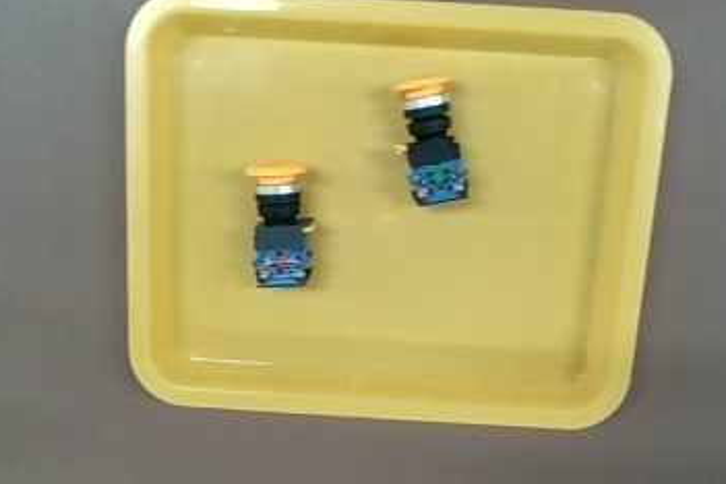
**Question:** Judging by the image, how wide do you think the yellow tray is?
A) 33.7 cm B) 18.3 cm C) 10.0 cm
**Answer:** A

